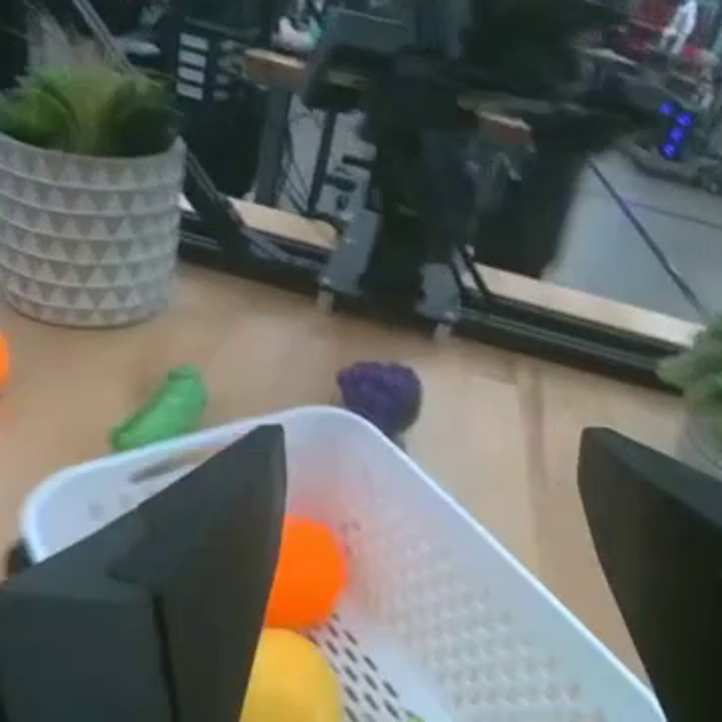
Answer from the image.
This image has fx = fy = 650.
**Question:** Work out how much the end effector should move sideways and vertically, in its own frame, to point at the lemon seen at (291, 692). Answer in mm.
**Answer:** left 33 millimeters / down 127 millimeters

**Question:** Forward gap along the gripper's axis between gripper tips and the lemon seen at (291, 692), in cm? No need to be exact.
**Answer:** approximately 7 centimeters

